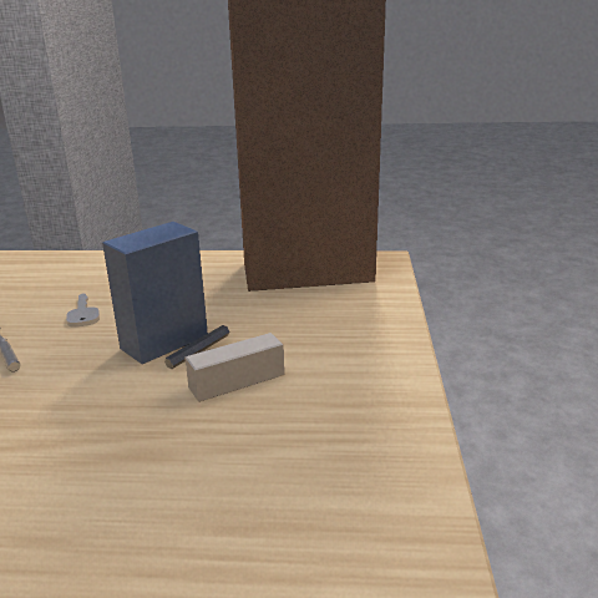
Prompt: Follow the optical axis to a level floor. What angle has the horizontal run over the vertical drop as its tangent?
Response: about 64 deg

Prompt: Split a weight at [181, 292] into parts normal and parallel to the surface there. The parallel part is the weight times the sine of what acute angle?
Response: about 90 deg

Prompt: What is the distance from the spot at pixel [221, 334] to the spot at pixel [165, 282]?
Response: about 2.2 in

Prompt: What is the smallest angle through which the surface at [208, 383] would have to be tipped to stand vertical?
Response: about 0 deg

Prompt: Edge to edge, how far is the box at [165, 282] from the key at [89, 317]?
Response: about 1.8 in

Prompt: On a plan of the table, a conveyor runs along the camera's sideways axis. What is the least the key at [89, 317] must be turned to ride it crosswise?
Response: about 16 deg

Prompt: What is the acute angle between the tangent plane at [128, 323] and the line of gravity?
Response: about 0 deg

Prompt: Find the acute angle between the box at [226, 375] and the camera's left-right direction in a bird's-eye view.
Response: about 29 deg

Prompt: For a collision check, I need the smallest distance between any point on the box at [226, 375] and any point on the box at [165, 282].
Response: about 1.7 in

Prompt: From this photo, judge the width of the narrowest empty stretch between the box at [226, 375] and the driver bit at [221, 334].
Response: about 1.0 in

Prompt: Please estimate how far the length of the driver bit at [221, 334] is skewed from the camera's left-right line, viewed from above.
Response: about 53 deg

